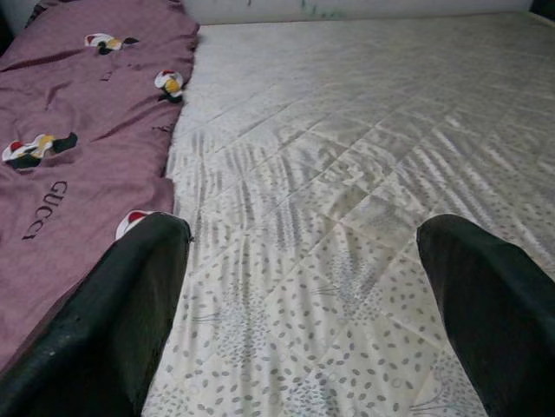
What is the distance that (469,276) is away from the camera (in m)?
0.080

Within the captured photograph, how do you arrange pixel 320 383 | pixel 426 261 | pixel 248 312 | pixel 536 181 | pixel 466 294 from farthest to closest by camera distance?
pixel 536 181 > pixel 248 312 > pixel 320 383 > pixel 426 261 > pixel 466 294

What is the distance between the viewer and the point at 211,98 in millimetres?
820

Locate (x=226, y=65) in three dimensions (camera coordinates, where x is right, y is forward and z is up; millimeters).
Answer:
(-140, 959, 378)

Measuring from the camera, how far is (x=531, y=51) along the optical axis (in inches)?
40.88

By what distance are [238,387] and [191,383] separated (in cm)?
4.9

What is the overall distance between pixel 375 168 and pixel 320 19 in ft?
2.873

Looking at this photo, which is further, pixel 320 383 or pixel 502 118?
pixel 502 118

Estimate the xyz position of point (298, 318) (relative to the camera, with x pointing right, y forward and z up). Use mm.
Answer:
(24, 415, -131)

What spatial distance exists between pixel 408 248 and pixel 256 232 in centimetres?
21.3

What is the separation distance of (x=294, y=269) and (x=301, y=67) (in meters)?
0.663

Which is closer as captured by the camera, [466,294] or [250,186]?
[466,294]

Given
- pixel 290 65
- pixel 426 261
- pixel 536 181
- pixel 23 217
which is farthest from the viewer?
pixel 290 65

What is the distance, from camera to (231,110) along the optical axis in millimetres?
778

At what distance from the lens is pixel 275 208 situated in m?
0.550

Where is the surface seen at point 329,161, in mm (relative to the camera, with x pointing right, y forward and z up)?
(91, 639, 80)

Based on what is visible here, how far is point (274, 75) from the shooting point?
91.1 centimetres

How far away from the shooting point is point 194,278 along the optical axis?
45.8 centimetres

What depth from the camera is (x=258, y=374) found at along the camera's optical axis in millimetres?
370

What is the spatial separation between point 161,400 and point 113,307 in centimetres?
35.4

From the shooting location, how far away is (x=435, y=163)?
24.88 inches

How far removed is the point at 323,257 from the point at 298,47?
0.792 m

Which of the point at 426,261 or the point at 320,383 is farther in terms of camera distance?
the point at 320,383
